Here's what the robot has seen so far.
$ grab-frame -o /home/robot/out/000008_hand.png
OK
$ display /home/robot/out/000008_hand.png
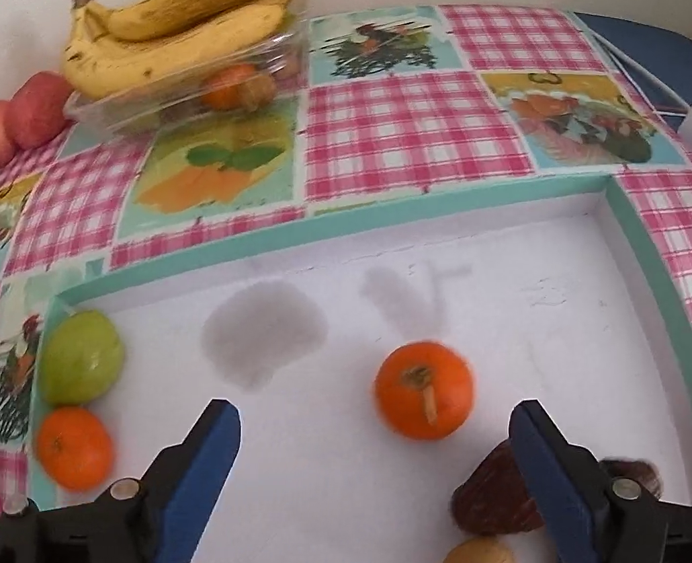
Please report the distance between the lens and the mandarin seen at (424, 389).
0.130 meters.
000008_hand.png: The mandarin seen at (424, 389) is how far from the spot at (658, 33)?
0.476 meters.
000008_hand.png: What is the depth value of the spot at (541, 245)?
0.179 meters.
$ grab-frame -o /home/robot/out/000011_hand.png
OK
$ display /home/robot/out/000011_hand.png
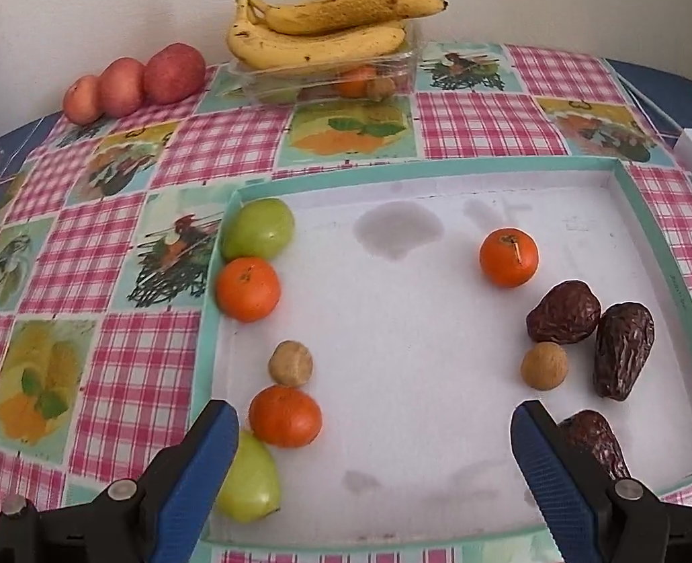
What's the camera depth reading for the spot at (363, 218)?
0.285 meters.
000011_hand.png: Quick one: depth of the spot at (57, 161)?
0.417 meters.
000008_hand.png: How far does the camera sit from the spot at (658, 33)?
0.295 meters.
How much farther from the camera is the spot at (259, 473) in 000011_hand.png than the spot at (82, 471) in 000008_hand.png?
0.036 meters.
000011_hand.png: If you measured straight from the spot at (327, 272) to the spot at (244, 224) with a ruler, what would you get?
0.061 meters.
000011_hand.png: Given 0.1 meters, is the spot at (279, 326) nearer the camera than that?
No.
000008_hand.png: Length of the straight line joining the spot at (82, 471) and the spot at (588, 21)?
0.519 meters.
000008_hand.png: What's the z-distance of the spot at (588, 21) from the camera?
0.300 meters.
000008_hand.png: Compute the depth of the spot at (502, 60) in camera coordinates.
0.271 meters.
